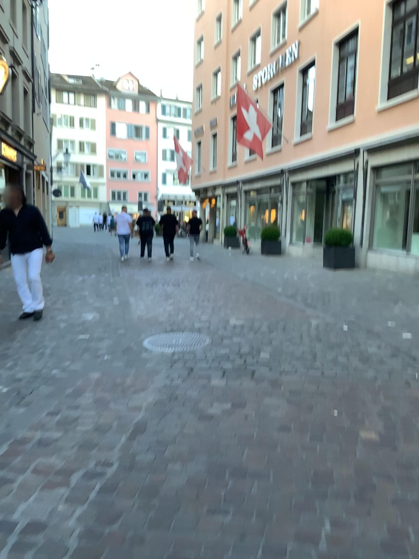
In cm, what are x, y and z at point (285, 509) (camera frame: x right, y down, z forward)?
(34, 103, 203)

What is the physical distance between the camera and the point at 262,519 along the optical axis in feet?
6.39

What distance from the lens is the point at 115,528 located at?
6.15ft

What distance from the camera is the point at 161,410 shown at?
10.1ft

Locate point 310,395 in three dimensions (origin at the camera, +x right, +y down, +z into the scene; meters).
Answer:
(0.75, 0.90, 3.44)

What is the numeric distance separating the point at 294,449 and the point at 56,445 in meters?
1.32

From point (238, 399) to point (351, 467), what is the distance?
1.05m

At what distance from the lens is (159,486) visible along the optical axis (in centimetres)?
218

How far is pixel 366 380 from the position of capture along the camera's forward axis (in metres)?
3.84

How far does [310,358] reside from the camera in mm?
4445

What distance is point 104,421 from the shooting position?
2.91 meters

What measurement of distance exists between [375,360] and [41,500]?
3.31 meters

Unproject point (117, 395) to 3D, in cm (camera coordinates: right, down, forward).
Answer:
(-66, 88, 336)

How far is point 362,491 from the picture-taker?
219cm

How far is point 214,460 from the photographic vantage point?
2.43 metres

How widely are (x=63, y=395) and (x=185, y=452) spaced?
49.1 inches
